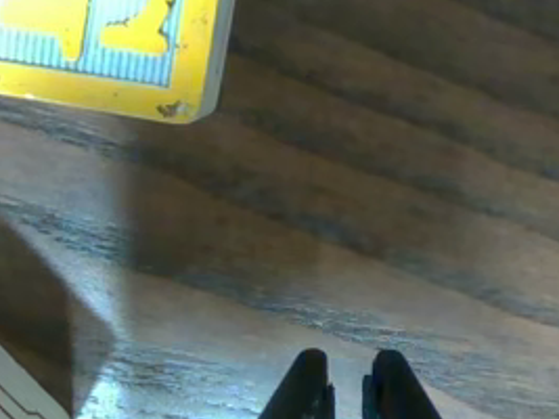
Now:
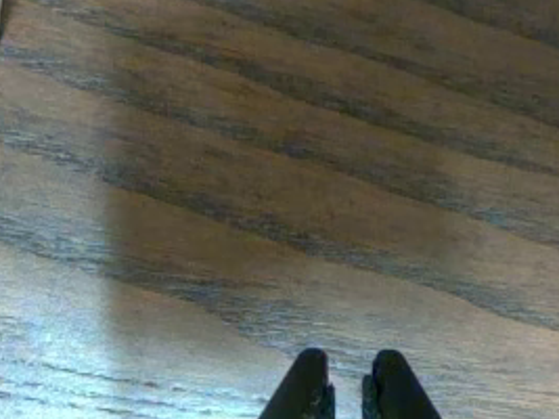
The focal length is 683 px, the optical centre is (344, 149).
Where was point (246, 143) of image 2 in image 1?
[446, 201]
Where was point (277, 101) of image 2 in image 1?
[478, 162]
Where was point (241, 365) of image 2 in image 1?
hidden
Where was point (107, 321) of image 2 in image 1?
hidden
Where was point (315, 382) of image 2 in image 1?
on the gripper
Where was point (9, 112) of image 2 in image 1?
[225, 166]
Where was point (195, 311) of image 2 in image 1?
hidden
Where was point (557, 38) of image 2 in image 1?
out of view
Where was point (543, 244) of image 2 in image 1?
out of view
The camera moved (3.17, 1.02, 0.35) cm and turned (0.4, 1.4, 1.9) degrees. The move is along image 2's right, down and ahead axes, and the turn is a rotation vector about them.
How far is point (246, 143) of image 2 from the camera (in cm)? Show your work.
Same point in image 1: (446, 201)
Lens distortion: small
With the camera's turn undone = (446, 201) rotated by (-0.4, -1.4, -1.9) degrees = (431, 202)
Shift in x = 431 - 246 = 185 px
Pixels from centre = 431 - 344 = 87 px
Depth = (focal length · move right - pixels from centre · move ahead) / shift = (683 · 3.17 - 87 · 0.35) / 185 = (2165.11 - 30.45) / 185 = 2134.66 / 185 = 11.5 cm
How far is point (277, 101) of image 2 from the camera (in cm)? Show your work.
Same point in image 1: (478, 162)
Lens distortion: small
With the camera's turn undone = (478, 162) rotated by (-0.4, -1.4, -1.9) degrees = (461, 163)
Shift in x = 461 - 277 = 184 px
Pixels from centre = 461 - 344 = 117 px
Depth = (focal length · move right - pixels from centre · move ahead) / shift = (683 · 3.17 - 117 · 0.35) / 184 = (2165.11 - 40.95) / 184 = 2124.16 / 184 = 11.5 cm
